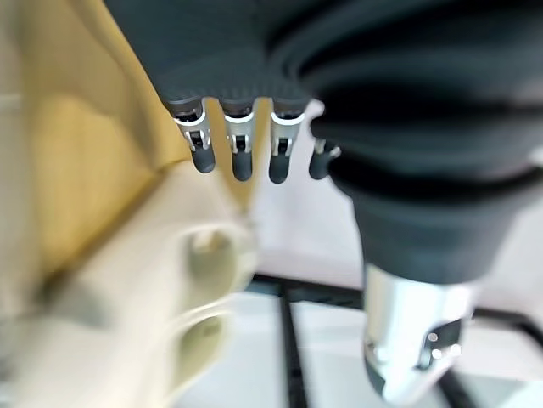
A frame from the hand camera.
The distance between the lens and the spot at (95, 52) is 160 millimeters.
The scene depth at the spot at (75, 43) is 150 millimeters.
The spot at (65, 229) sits 158 millimeters from the camera.
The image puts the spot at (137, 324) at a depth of 165 millimeters.
